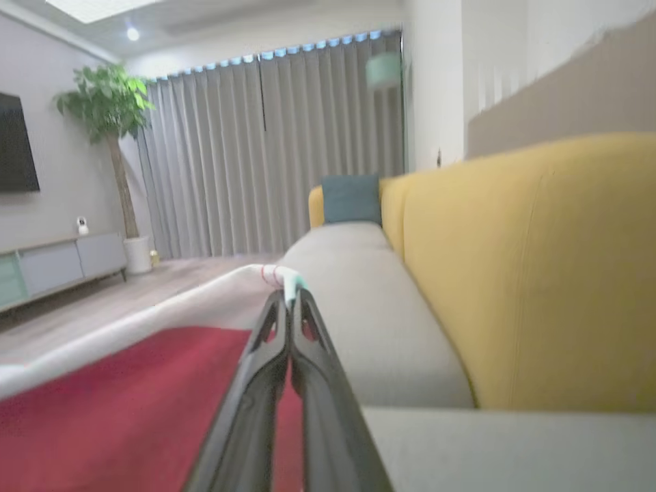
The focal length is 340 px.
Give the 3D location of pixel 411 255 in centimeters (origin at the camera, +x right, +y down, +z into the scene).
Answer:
(31.4, 4.1, 134.2)

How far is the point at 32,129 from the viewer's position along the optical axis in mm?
2482

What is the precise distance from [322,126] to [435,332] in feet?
10.944

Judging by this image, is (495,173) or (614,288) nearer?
(614,288)

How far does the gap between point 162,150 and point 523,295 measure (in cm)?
417.7

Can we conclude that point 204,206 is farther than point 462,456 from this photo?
Yes

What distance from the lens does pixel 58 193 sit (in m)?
2.663

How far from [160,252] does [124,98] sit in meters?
1.774

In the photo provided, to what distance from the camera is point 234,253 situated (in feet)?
12.970

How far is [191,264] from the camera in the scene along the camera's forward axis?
360.3cm

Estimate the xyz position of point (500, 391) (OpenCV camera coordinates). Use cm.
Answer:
(26.2, 22.2, 52.6)

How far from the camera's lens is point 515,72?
1.661 metres

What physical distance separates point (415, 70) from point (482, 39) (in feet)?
4.534

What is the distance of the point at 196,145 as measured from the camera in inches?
149.53

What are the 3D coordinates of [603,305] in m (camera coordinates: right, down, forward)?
(0.346, 0.076, 0.453)

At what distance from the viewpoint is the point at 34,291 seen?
2026 millimetres

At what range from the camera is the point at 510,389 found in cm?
51.2

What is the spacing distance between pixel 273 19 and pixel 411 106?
1.713m

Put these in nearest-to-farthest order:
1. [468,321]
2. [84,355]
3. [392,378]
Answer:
1. [84,355]
2. [392,378]
3. [468,321]

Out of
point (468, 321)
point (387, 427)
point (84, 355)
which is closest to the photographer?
point (84, 355)

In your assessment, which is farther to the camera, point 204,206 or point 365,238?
point 204,206

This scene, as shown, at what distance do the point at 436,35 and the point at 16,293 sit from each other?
3.054m

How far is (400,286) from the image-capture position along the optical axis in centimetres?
99.1
